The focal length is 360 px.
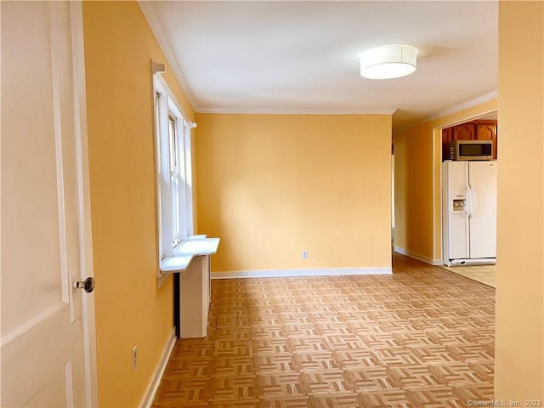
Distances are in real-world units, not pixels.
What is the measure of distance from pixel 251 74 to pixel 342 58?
0.94 meters

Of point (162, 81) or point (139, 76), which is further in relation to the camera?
point (162, 81)

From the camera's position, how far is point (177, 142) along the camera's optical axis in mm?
3959

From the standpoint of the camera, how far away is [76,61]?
47.3 inches

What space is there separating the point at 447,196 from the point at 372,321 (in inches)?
126

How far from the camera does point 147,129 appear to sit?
2.28 m

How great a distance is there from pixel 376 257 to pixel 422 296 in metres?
1.33

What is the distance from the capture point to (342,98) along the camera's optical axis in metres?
4.68

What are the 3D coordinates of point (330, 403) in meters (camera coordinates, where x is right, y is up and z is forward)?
(0.35, -1.19, 2.15)

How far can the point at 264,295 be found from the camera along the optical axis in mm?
4434

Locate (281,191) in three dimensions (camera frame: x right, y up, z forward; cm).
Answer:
(15, 19, 542)

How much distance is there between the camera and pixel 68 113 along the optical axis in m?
1.13

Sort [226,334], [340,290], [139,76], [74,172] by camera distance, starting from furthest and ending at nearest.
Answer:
[340,290], [226,334], [139,76], [74,172]

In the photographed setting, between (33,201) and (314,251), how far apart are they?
4.80 meters

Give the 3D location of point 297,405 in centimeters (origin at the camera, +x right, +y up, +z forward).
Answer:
(15, -120, 214)

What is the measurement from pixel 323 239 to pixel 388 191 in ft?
4.13

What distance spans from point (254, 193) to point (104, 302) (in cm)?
396

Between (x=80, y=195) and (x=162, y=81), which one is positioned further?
(x=162, y=81)

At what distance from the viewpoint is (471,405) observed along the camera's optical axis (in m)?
2.13

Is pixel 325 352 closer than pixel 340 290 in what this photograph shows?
Yes

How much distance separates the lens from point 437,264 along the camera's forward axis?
19.6 ft

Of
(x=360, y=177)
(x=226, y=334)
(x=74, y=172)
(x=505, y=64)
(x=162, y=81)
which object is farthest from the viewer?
(x=360, y=177)

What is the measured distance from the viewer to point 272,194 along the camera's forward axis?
5410mm
